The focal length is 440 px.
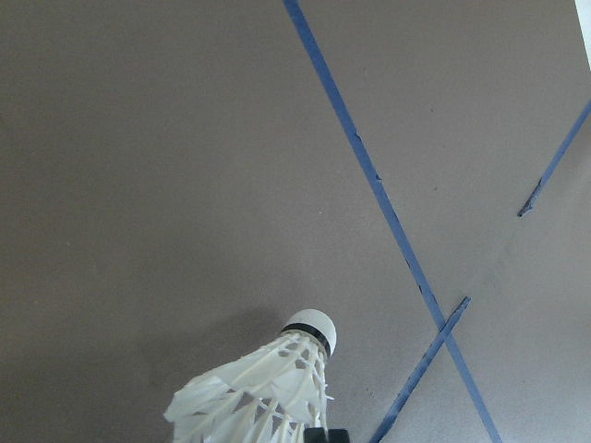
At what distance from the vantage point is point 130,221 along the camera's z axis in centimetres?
18.7

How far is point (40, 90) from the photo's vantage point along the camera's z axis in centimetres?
16.5

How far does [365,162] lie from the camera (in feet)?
0.914

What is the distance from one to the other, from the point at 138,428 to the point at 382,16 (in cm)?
27.9

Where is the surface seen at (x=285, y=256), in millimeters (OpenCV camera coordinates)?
(-5, 15, 239)

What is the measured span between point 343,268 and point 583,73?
449mm

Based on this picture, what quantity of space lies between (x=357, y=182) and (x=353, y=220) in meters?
0.024

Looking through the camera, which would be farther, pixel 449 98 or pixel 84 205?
pixel 449 98

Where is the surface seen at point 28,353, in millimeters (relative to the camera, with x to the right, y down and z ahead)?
(-101, 47, 163)

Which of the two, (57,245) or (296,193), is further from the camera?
(296,193)

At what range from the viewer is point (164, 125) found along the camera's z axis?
0.196 meters

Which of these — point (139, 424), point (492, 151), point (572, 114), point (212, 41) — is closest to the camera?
point (139, 424)

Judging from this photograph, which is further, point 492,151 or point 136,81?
point 492,151

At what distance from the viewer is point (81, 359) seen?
175 mm

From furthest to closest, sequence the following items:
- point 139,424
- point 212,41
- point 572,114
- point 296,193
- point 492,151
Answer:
point 572,114 > point 492,151 > point 296,193 > point 212,41 > point 139,424

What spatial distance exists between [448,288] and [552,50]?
0.307 meters

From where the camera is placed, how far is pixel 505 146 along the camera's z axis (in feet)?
1.288

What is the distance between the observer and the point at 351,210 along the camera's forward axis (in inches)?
10.68

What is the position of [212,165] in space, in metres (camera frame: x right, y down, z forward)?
(-0.040, -0.031, 0.211)

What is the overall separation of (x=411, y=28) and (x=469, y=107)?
0.088m

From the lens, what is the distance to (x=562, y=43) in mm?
475

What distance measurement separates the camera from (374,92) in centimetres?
28.3

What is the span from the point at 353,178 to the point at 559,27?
1.217 feet
